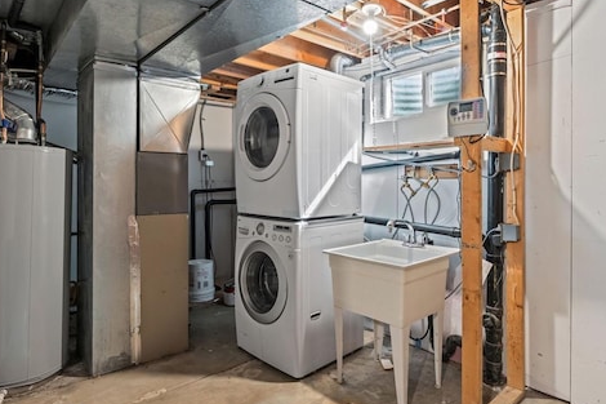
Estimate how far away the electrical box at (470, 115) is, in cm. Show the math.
Endpoints: (447, 118), (488, 118)
Physical size: about 19.7 cm
Apparent size = 488 - 447 = 41 px
Focal length: about 390 px
Depth = focal length * physical size / apparent size = 390 * 19.7 / 41 = 187.4 cm
